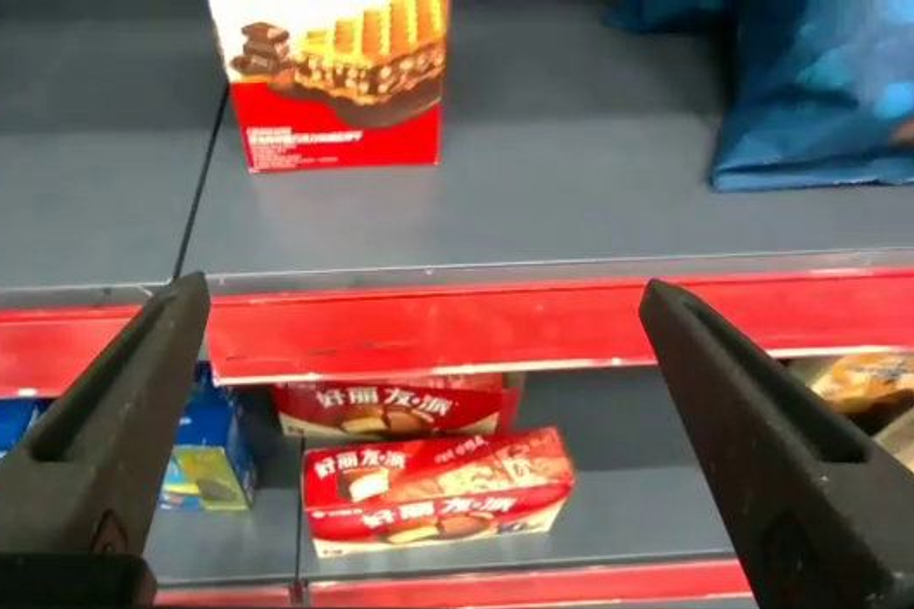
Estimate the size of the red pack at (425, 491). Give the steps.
True size ≈ 23.9 cm
Edges: (304, 505), (575, 475)
Size in the image = √((575 − 304)² + (505 − 475)²) = 273 px
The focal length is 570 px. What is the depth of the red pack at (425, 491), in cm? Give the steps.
Distance = focal length × true size ÷ size in the image = 570 × 23.9 ÷ 273 = 49.9 cm
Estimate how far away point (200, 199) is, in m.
0.27
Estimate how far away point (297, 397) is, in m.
0.58
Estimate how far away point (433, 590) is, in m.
0.55
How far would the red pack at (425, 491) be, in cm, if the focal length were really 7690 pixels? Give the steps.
Distance = focal length × true size ÷ size in the image = 7690 × 23.9 ÷ 273 = 673.2 cm
